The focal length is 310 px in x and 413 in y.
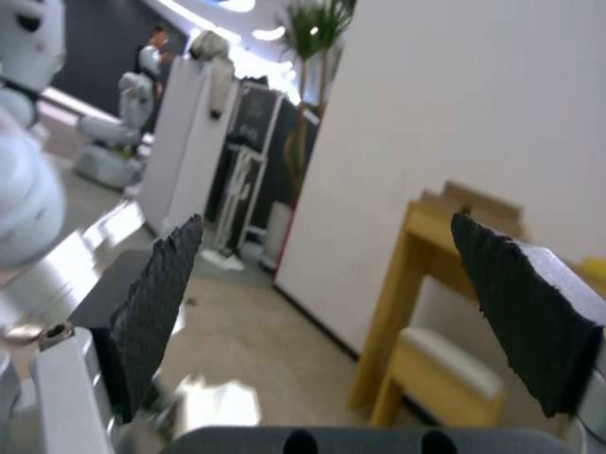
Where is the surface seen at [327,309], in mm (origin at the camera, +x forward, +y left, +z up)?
(2152, -168, -430)

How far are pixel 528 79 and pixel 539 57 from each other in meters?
0.086

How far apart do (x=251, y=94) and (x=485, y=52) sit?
2469 mm

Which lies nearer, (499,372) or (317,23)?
(499,372)

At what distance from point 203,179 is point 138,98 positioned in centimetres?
129.4

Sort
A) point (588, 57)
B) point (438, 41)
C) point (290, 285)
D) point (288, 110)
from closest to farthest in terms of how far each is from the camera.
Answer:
point (588, 57) → point (438, 41) → point (290, 285) → point (288, 110)

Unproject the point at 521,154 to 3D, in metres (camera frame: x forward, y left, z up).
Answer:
(1.548, -1.100, 0.279)

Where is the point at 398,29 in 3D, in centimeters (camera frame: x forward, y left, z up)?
(209.3, -64.6, 101.4)

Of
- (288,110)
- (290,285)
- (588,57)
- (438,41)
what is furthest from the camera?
(288,110)

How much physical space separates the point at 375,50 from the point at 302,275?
1.329m

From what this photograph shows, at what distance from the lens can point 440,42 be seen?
1888mm

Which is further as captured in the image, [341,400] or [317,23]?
[317,23]

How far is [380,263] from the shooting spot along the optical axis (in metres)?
1.943

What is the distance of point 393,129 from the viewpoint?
2.006m

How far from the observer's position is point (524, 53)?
159.4 cm

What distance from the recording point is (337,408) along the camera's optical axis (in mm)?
1395

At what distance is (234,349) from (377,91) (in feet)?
5.118

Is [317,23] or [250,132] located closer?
[317,23]

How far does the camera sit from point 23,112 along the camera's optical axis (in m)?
1.465

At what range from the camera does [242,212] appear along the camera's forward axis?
8.893 feet

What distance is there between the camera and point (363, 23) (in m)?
2.298

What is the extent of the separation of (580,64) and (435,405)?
139.6cm

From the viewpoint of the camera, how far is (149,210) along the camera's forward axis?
233.9cm
